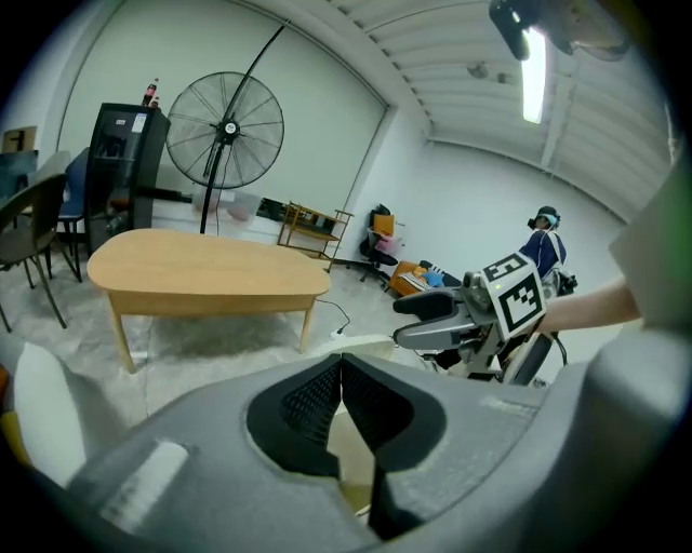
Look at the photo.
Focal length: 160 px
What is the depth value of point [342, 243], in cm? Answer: 243.2cm
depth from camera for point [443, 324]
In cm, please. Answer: 16.8cm
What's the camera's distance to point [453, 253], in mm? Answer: 2175mm
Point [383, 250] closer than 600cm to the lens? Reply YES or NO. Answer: YES
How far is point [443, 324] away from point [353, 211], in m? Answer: 2.264m
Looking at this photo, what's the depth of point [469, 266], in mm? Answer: 2017mm
